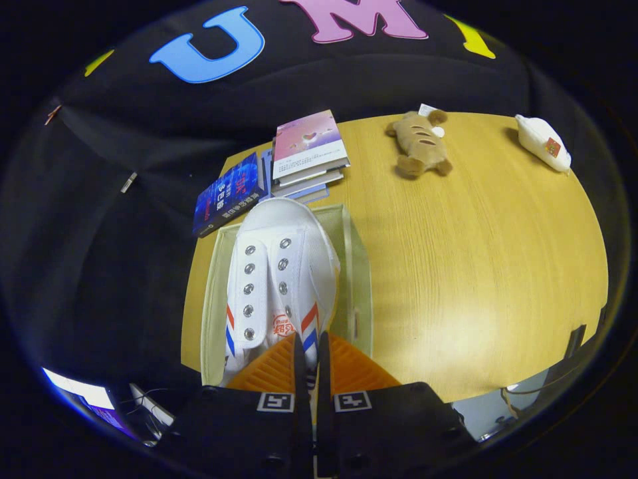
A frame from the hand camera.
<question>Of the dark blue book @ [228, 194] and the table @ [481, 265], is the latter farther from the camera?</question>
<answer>no</answer>
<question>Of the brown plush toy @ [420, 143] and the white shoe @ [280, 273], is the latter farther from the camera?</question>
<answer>no</answer>
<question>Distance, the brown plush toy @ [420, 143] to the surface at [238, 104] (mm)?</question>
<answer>583 mm</answer>
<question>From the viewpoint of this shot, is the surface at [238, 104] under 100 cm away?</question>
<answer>yes</answer>
